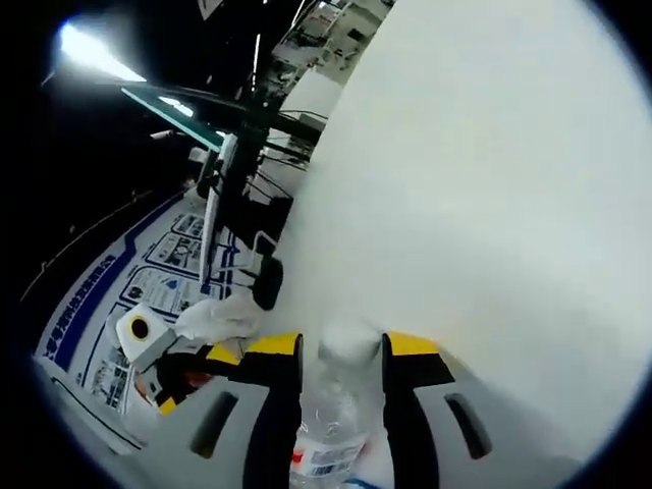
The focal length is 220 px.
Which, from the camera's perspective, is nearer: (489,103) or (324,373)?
(489,103)

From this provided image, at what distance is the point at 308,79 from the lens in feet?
4.542

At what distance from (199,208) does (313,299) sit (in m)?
4.945

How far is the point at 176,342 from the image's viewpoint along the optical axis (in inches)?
7.22

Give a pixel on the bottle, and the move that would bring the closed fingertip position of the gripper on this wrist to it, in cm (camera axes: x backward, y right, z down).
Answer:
(328, 420), offset (-1.6, -2.0, 11.2)

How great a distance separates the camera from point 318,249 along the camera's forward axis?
0.251 metres

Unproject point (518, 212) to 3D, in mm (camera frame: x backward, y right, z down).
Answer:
(-74, 83, -12)

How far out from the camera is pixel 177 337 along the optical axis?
7.66 inches

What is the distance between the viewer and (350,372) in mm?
144

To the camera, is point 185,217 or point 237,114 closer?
point 237,114

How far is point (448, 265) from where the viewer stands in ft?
0.340

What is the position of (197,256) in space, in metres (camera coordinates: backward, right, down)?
(-2.511, -1.939, 0.262)

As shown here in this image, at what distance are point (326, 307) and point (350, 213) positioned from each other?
0.307ft

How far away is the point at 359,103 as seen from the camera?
262 millimetres

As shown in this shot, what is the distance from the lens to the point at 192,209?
12.517 ft

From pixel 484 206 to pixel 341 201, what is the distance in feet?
0.514

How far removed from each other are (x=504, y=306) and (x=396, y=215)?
9.7 cm
